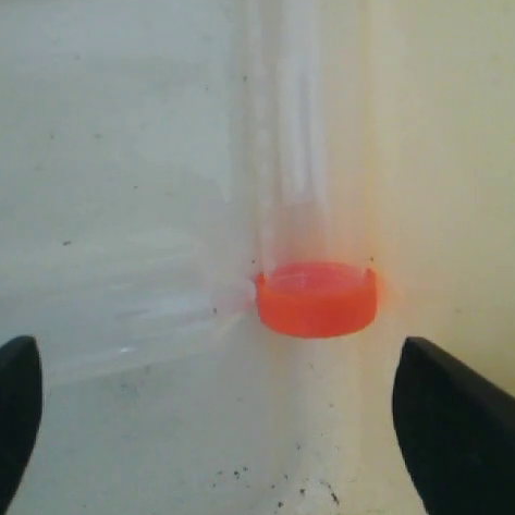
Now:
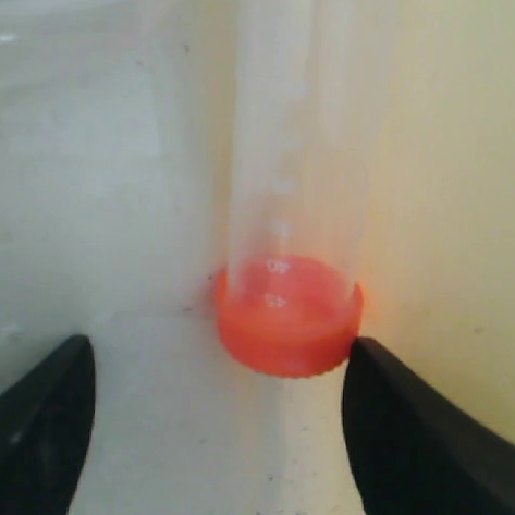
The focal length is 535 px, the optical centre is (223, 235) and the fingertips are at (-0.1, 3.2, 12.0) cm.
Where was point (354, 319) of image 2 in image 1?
[368, 291]
